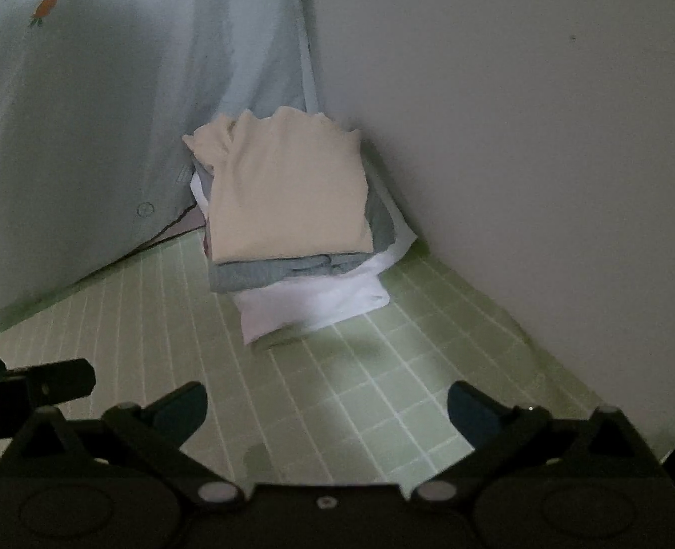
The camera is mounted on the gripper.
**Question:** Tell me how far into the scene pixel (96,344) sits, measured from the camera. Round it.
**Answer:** 0.35 m from the camera.

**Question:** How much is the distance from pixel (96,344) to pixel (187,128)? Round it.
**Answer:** Just about 0.35 m.

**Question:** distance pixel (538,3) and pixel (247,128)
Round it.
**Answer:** Roughly 0.35 m.

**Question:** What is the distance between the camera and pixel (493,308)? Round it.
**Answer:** I'd estimate 0.32 m.

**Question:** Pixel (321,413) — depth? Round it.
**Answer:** About 0.26 m.

